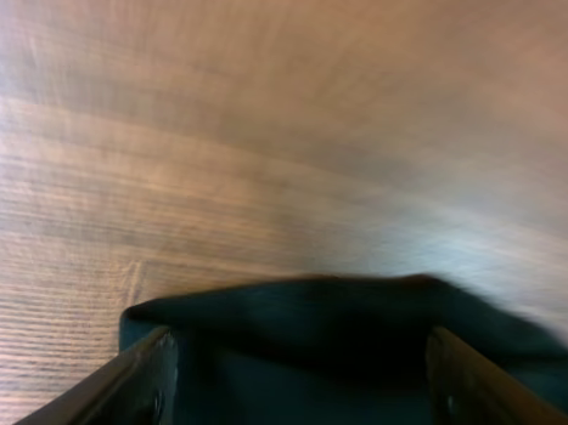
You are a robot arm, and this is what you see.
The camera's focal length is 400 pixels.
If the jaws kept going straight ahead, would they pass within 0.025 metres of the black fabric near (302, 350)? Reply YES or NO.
NO

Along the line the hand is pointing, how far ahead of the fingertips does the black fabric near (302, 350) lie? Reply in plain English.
Along where the gripper points, the separation between its tips and the black fabric near (302, 350) is 48 millimetres.

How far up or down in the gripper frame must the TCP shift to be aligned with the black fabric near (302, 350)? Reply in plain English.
The TCP, moving up or down in the gripper frame to center on the black fabric near (302, 350), needs to go 51 millimetres down.

